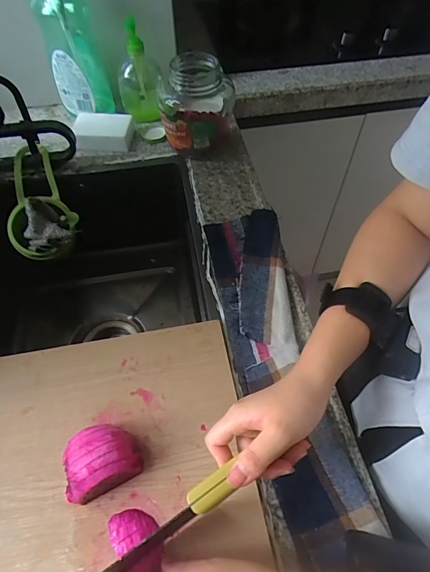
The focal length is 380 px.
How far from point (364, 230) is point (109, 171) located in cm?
46.4

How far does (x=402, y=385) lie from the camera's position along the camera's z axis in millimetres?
351

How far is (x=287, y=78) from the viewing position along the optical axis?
86.4cm

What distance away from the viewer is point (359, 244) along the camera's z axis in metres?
0.375

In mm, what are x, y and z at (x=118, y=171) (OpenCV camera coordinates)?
(-170, -203, 670)

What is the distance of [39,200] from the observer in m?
0.653

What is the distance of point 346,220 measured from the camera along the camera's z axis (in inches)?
48.96

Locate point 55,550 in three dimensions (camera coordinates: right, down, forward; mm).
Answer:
(-146, 242, 347)

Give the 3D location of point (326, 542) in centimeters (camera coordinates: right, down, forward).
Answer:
(10.2, 23.4, 34.5)

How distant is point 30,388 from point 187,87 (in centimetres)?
49.0

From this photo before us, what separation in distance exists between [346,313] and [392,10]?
3.254 ft

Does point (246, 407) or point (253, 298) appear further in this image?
point (253, 298)

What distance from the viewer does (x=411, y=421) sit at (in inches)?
13.36

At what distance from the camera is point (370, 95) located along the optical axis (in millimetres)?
864

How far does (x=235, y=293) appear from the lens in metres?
0.508

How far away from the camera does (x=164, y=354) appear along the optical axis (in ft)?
1.489

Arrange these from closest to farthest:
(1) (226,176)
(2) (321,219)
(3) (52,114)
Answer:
(1) (226,176)
(3) (52,114)
(2) (321,219)

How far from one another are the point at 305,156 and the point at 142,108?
1.568ft

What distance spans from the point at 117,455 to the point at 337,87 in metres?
0.848

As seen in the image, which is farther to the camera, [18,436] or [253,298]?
[253,298]

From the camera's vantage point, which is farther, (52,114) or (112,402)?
(52,114)

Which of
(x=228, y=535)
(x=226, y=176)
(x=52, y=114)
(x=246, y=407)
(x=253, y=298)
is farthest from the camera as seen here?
(x=52, y=114)

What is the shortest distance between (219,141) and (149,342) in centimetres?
39.5
